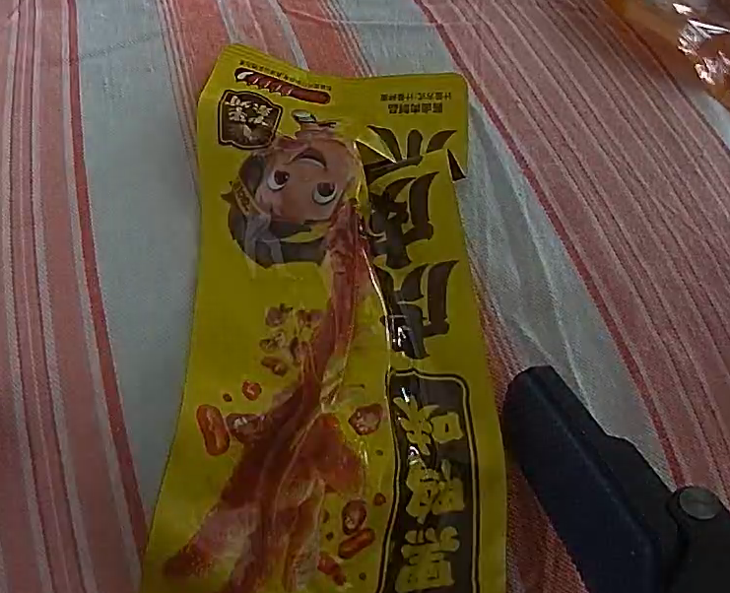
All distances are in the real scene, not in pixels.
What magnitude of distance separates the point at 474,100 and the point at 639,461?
11.0cm

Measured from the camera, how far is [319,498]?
0.096 m

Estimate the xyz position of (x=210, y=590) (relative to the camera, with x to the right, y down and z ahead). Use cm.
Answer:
(-2.3, 5.1, 9.2)

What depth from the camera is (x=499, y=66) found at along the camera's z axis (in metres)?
0.170

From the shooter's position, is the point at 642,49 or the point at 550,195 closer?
the point at 550,195

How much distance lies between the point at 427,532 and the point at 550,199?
88 mm

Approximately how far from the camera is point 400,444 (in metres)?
0.104

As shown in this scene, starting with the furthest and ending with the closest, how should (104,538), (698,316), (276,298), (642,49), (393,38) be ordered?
(642,49) > (393,38) > (698,316) > (276,298) > (104,538)

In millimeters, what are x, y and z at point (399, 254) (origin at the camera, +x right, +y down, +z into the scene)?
(7, -9, 126)

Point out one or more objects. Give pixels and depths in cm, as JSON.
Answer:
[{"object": "long yellow snack packet", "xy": [324, 399], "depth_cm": 10.5}]

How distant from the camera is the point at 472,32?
0.579ft

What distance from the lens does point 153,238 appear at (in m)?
0.125

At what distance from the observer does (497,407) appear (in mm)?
122

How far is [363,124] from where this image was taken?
0.148 m

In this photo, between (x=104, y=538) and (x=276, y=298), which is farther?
(x=276, y=298)

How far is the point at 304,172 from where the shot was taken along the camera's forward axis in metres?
0.128

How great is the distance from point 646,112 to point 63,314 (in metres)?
0.175

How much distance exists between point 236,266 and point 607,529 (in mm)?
86
